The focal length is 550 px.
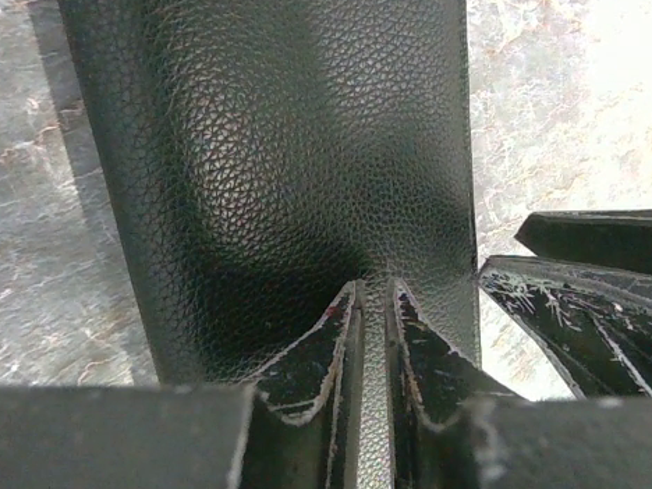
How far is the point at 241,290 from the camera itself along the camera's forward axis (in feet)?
0.440

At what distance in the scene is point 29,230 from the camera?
4.99 inches

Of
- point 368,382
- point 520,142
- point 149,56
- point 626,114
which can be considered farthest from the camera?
point 626,114

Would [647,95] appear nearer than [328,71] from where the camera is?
No

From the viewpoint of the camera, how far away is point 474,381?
0.273ft

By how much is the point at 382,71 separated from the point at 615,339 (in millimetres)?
98

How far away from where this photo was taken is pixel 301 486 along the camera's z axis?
0.062 m

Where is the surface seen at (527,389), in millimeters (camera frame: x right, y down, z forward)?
(103, 74, 271)

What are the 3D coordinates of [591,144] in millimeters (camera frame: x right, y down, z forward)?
(136, -51, 266)

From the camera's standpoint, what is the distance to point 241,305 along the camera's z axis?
13.5 cm

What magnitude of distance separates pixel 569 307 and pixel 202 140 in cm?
11.0

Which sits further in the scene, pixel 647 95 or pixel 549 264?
pixel 647 95

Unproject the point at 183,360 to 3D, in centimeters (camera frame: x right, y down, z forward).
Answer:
(-3.3, 2.7, 13.2)

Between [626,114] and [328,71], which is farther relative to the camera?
[626,114]

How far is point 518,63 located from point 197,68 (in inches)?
6.01

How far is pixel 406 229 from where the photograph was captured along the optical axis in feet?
0.529

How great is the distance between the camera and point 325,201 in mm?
143

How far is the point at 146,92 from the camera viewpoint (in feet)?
0.374

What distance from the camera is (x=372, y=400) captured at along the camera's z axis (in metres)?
0.166

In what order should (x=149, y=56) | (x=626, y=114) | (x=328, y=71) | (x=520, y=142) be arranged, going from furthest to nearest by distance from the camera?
1. (x=626, y=114)
2. (x=520, y=142)
3. (x=328, y=71)
4. (x=149, y=56)

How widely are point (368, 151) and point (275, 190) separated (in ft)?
0.099

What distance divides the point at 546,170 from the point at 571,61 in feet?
0.172

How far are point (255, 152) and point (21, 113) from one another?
0.049 m
